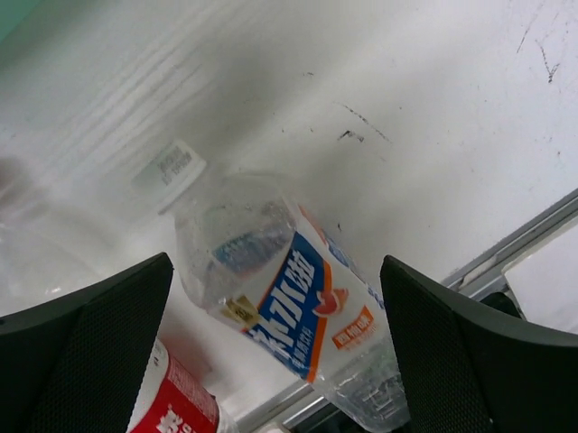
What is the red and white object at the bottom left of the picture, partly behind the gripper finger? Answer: A bottle with a red and white label
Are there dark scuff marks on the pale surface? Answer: Yes, there are.
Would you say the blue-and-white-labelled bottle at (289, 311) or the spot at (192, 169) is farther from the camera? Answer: The spot at (192, 169).
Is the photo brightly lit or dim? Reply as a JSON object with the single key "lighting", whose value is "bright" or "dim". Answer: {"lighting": "dim"}
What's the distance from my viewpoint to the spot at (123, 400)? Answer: About 10.9 cm.
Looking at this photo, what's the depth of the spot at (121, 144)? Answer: About 17.5 cm.
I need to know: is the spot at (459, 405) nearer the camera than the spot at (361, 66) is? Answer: Yes.
